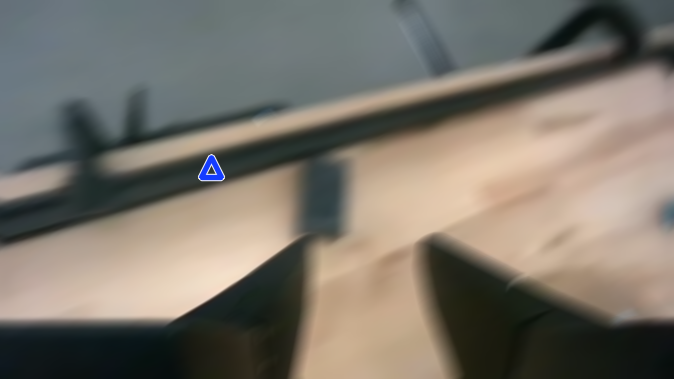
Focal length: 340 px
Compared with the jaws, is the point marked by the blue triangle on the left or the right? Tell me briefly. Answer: Left, no doubt.
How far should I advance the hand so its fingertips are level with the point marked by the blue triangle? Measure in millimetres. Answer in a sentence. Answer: The point marked by the blue triangle is 147 mm ahead.
